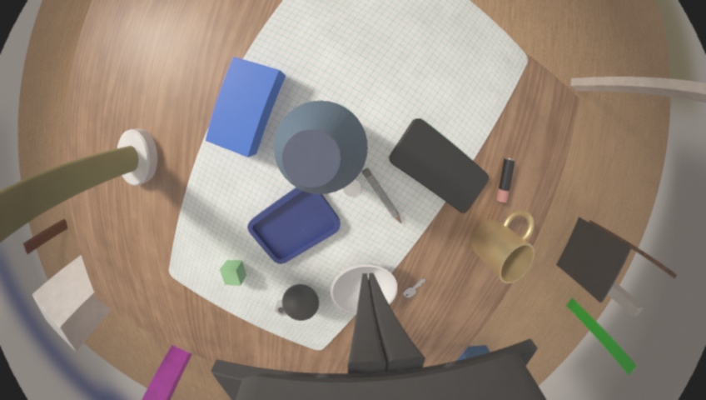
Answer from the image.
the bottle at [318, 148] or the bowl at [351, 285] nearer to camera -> the bottle
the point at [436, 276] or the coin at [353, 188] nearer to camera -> the coin at [353, 188]
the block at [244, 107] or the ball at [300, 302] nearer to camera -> the block
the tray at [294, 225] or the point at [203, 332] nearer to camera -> the tray at [294, 225]
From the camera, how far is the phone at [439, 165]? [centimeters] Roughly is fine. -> 29 cm
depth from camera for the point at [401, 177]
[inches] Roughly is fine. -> 12 in
